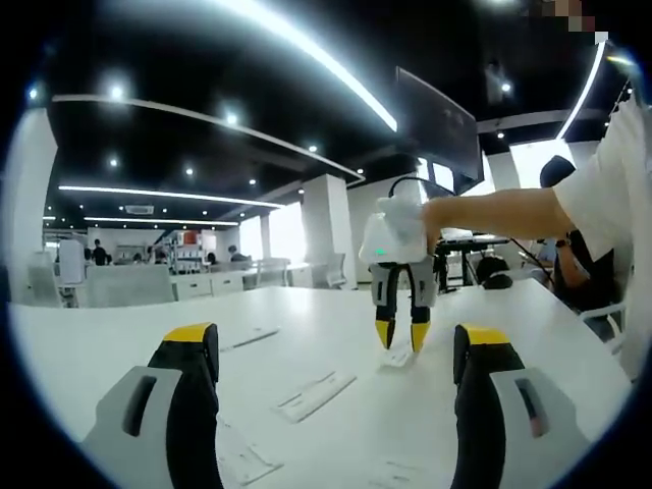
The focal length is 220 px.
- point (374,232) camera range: 9.1 in
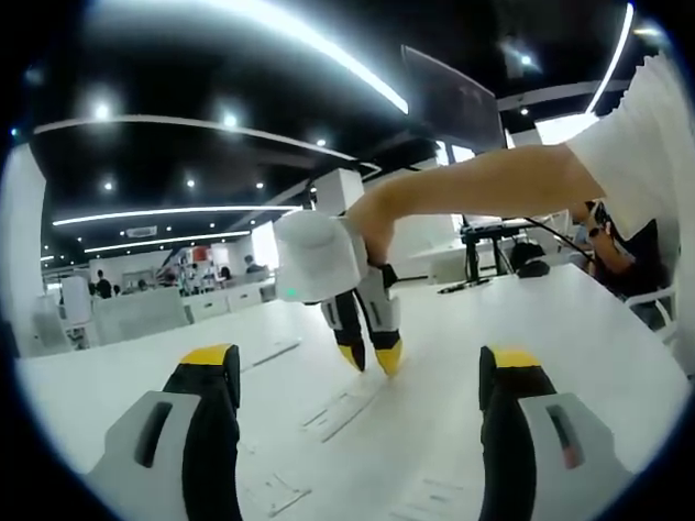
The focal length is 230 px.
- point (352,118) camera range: 107.4 in
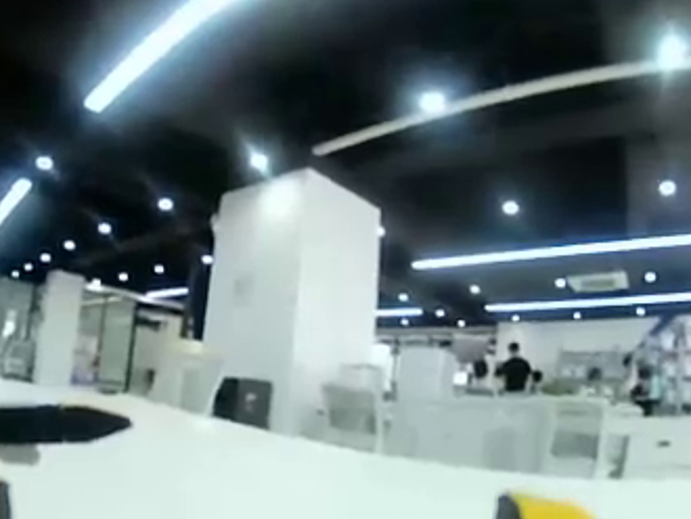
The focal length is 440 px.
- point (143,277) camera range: 187.4 in
